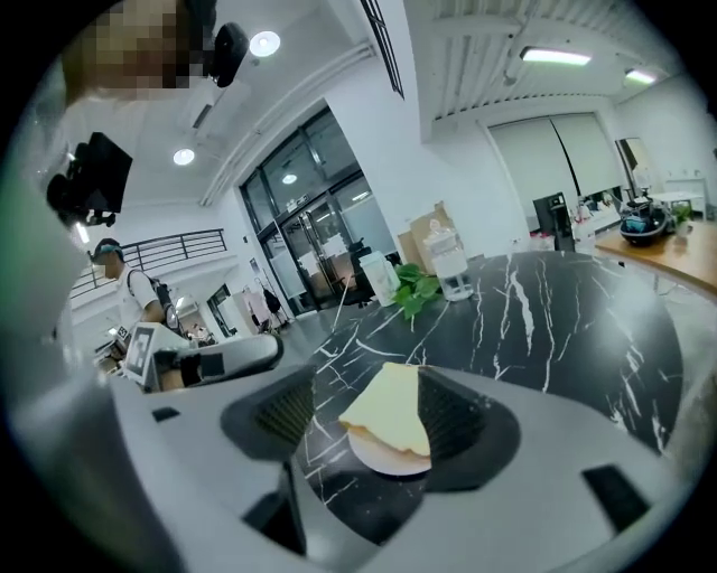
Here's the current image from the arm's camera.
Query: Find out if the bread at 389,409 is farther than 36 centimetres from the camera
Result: No.
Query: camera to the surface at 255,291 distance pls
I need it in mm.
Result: 4242 millimetres.
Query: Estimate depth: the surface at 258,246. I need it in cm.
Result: 429.8 centimetres.
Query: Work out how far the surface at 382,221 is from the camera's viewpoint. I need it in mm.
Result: 3311 millimetres.
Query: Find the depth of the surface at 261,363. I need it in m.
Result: 0.134 metres.
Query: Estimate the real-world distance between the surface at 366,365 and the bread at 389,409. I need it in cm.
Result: 13.1 centimetres.
